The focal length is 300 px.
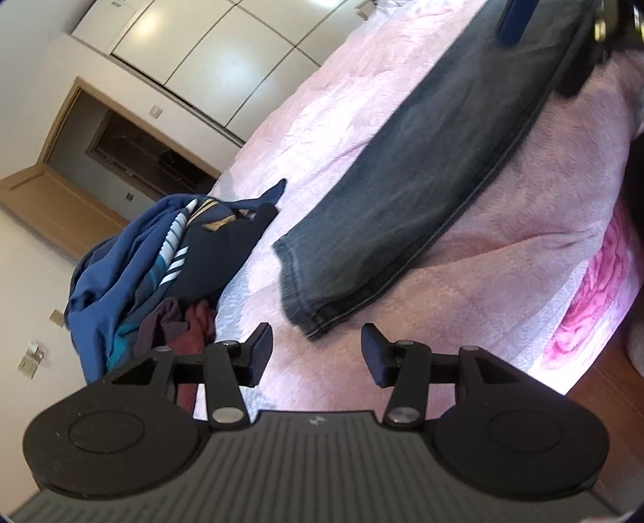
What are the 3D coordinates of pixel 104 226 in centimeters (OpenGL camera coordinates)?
(-148.7, 23.2, -167.4)

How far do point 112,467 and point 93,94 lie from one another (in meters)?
2.59

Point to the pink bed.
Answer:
[523,225]

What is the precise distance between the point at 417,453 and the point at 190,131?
7.936 ft

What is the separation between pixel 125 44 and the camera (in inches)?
58.40

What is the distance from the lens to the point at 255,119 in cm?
214.7

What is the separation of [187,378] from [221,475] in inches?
2.07

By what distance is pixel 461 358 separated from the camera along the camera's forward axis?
0.08 m

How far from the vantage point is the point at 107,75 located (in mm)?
1511

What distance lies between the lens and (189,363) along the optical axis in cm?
8.7

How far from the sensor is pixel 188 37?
1.64 meters

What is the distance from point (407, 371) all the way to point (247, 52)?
2476 mm

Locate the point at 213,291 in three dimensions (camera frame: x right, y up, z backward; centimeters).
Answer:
(-12.5, -3.8, -34.1)

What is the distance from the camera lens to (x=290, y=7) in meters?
1.72

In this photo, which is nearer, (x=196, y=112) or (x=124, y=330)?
(x=124, y=330)

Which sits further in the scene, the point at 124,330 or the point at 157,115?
the point at 157,115

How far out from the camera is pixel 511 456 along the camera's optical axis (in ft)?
0.13

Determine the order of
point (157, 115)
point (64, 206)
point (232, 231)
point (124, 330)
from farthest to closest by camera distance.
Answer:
point (157, 115)
point (64, 206)
point (232, 231)
point (124, 330)
